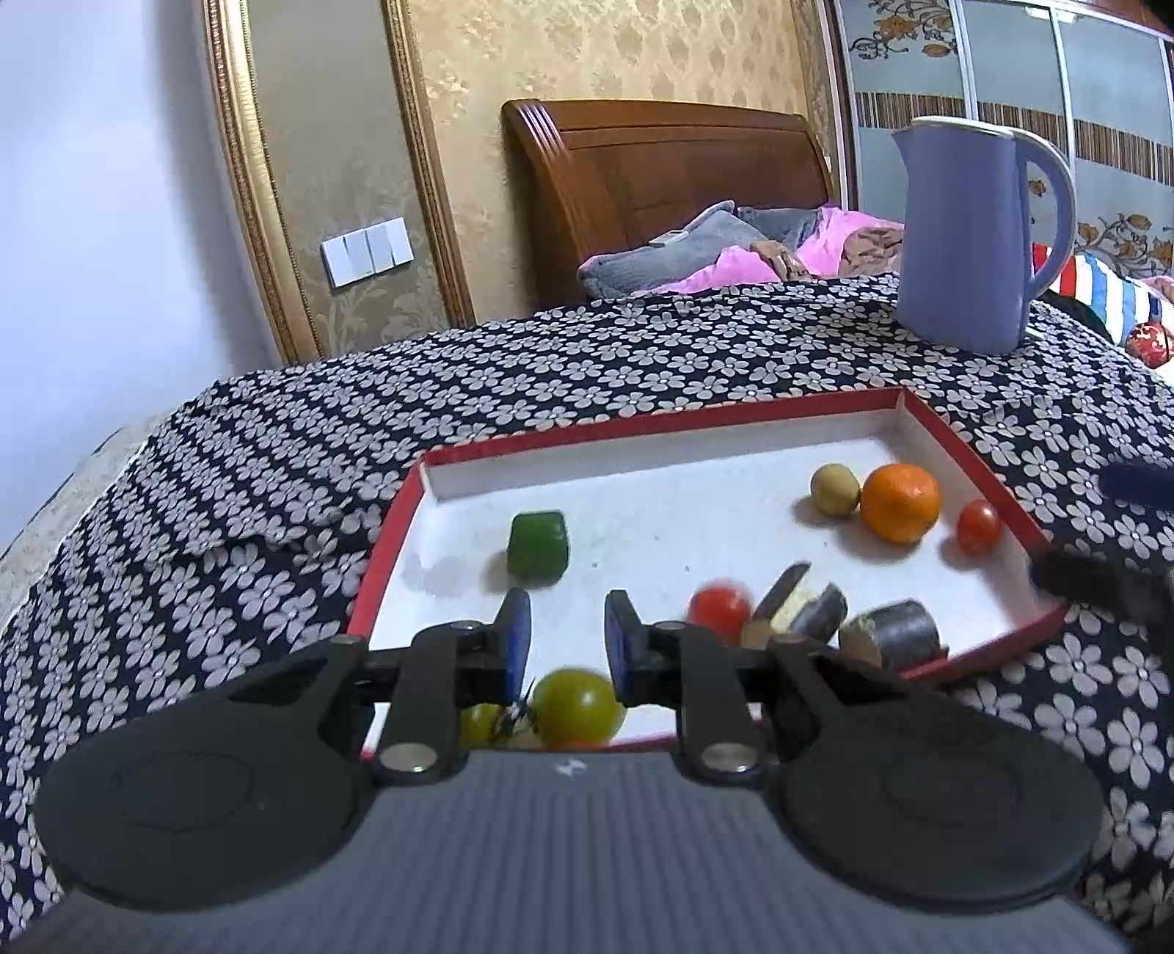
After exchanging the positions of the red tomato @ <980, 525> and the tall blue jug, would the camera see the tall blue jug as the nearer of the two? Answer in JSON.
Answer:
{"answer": "yes"}
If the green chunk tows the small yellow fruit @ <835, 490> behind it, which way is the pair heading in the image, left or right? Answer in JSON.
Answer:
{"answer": "left"}
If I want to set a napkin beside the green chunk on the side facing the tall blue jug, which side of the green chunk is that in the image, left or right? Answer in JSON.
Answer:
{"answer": "right"}
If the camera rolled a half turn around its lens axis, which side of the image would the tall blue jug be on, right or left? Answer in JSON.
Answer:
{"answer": "left"}
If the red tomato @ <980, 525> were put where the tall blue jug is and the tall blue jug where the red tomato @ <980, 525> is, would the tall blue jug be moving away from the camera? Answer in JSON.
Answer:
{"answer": "no"}
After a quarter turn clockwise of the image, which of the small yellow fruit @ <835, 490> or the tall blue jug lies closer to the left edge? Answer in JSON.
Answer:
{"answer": "the small yellow fruit"}
